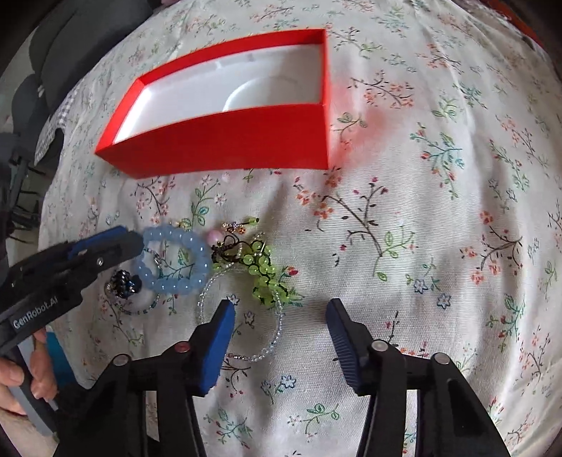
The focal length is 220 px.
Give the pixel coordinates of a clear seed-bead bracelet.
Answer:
(269, 340)

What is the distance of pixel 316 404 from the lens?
9.9 cm

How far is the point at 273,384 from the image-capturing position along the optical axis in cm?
10.9

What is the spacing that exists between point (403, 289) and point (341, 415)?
0.087 metres

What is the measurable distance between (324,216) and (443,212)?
79mm

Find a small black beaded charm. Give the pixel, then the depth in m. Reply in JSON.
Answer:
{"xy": [123, 282], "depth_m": 0.146}

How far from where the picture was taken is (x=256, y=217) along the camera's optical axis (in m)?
0.141

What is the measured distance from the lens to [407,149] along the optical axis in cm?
12.3

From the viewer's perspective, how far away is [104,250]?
111 millimetres

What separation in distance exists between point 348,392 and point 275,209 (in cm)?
12.0

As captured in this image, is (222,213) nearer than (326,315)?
No

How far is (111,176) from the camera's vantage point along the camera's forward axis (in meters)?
0.186

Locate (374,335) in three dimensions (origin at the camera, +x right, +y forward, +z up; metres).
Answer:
(0.053, 0.104, -0.059)

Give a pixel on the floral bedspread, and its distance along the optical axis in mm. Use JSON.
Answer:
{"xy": [441, 175], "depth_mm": 115}

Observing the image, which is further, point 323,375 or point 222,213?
point 222,213

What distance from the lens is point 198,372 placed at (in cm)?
6.2

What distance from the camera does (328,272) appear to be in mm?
122

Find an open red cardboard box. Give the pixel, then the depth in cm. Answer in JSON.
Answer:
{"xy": [226, 139], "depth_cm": 11.7}

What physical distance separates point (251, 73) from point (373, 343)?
0.178 meters

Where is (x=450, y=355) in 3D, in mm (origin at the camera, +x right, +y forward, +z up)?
(104, 87, -74)
